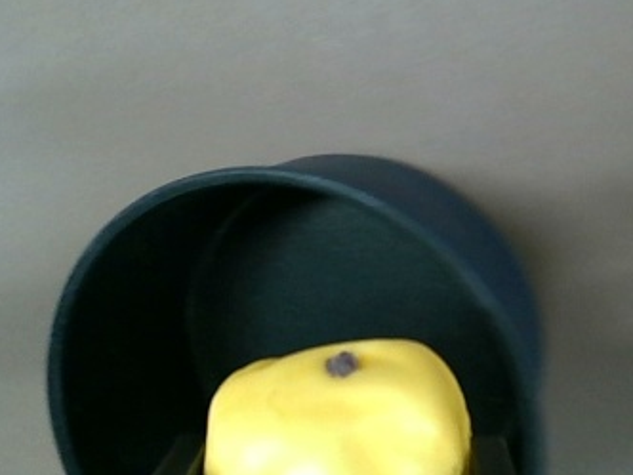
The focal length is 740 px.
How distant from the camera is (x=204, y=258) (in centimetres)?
29.7

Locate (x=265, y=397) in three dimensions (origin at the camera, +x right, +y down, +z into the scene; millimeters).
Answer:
(-9, 31, 145)

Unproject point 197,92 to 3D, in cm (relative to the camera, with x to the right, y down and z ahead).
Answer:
(-5.0, -6.2, 32.0)

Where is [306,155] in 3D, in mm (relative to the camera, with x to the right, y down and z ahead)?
(-4, -34, 308)

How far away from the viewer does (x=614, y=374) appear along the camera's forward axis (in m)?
0.283

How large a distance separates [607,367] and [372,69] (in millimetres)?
150

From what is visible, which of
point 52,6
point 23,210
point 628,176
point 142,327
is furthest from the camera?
point 23,210

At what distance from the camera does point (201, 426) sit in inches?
11.98

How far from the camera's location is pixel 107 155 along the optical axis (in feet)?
1.123

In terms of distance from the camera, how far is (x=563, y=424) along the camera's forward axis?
0.966 feet

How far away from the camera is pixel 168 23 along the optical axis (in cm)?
31.7

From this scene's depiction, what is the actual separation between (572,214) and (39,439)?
286 millimetres

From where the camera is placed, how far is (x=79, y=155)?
34.8cm

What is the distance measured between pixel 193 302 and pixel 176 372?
28 millimetres

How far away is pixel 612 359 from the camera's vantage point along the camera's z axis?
28.2 cm

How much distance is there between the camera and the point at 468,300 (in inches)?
10.37

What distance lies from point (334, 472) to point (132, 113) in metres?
0.237

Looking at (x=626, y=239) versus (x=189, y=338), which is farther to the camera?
(x=189, y=338)

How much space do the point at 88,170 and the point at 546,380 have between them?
22.2cm

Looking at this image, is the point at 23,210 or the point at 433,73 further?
the point at 23,210

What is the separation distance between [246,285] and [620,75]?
0.534ft

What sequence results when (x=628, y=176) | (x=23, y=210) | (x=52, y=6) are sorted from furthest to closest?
(x=23, y=210), (x=52, y=6), (x=628, y=176)
